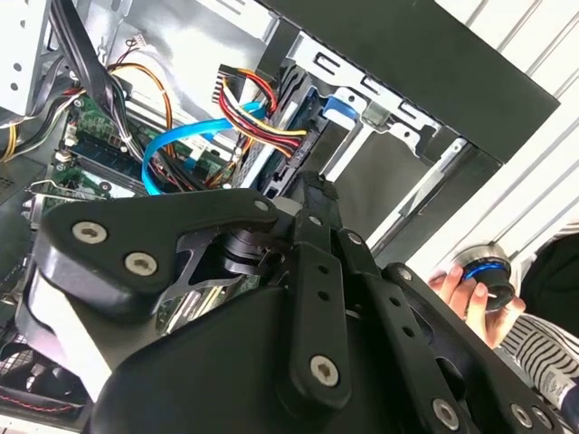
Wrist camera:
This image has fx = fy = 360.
### In this image, which is closer: the point at column 218, row 316 or the point at column 90, row 101?
The point at column 218, row 316.

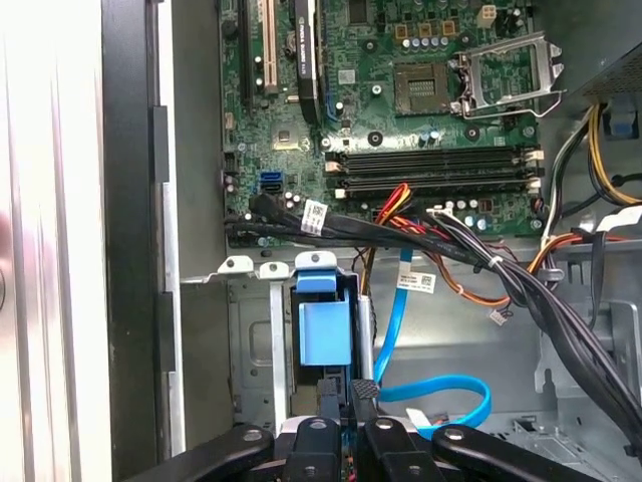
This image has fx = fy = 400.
### In this image, which is closer: the point at column 563, row 51 or the point at column 149, row 280?
The point at column 149, row 280.

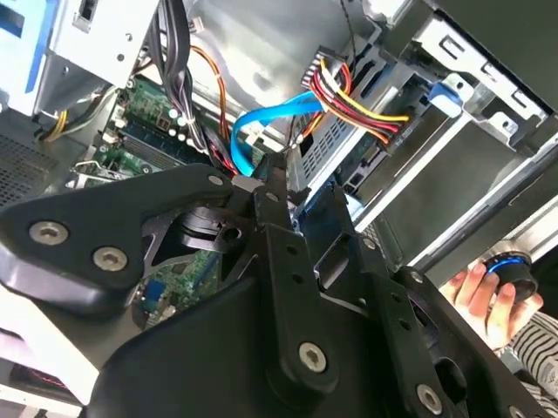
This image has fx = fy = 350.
### In this image, which is closer: the point at column 377, row 257 or the point at column 411, row 15?
The point at column 377, row 257.

